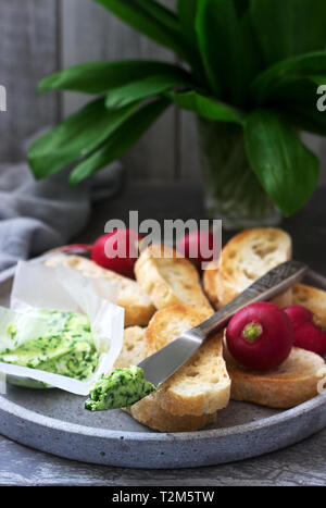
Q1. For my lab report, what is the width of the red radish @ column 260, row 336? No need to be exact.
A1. approx. 4 centimeters

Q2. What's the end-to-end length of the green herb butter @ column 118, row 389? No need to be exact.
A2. approx. 4 centimeters

